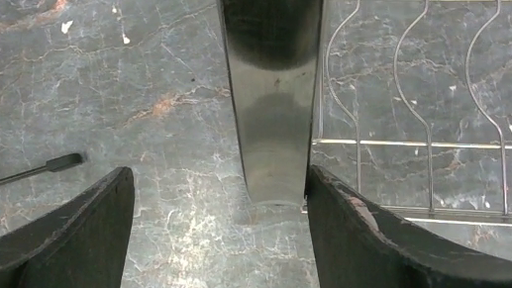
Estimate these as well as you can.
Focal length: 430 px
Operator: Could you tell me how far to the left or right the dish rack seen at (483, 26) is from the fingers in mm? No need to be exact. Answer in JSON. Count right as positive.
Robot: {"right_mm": 173}
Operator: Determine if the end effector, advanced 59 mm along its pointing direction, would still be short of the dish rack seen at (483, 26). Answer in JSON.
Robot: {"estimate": true}
